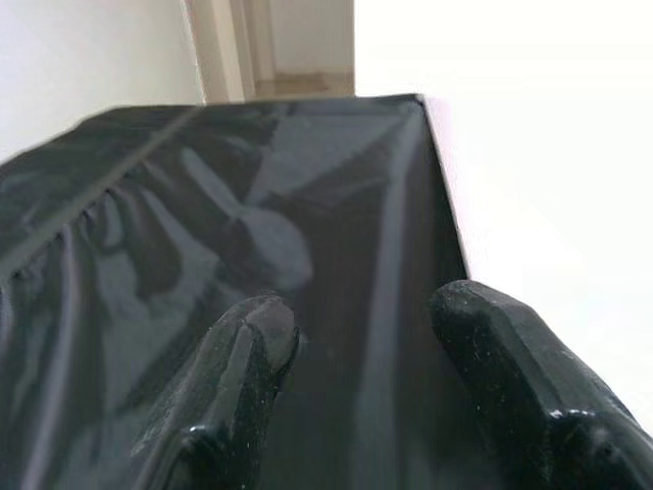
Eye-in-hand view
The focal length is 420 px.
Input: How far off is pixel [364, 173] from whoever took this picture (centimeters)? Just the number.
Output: 37.6
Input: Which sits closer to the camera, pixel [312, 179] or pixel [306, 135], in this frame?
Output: pixel [312, 179]
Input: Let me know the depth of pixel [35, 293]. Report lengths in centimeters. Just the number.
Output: 26.0
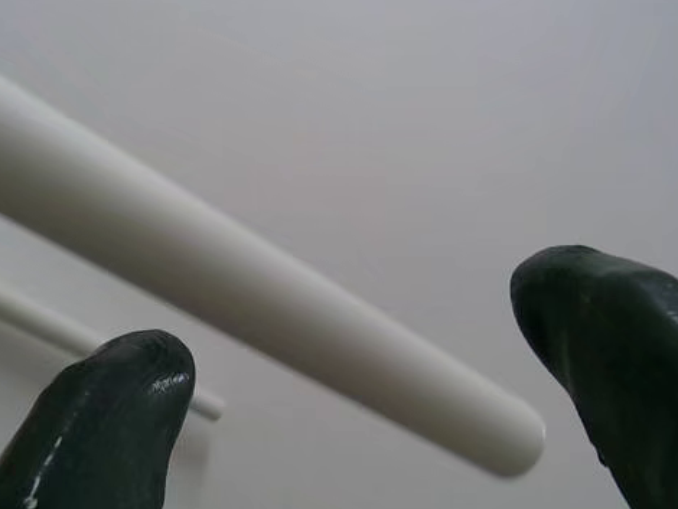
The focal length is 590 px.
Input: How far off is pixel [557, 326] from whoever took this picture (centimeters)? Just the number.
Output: 8.7
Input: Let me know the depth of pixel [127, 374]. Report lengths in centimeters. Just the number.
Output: 7.9
